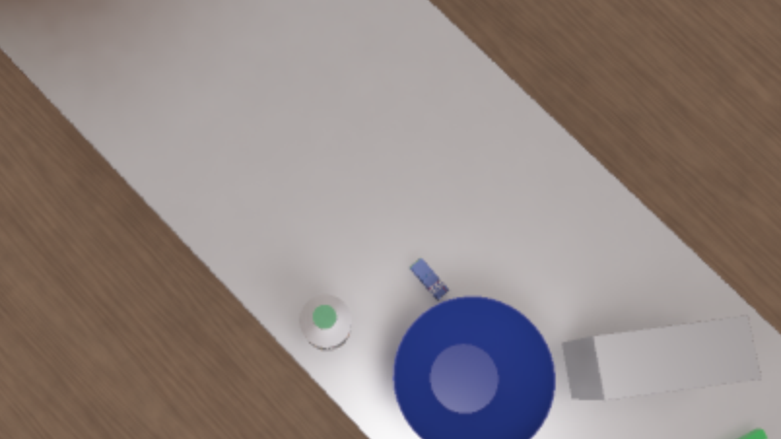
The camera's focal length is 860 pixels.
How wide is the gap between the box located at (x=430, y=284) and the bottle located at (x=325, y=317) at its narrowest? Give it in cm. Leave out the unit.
11.4
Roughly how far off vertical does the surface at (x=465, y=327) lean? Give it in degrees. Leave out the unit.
43
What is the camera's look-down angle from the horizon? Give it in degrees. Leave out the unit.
78
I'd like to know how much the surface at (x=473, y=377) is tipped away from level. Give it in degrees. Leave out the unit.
0
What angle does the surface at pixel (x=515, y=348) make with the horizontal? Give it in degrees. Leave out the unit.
52
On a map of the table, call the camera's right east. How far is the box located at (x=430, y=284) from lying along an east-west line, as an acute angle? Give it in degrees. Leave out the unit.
49
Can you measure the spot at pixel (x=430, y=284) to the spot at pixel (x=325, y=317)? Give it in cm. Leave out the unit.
23.4
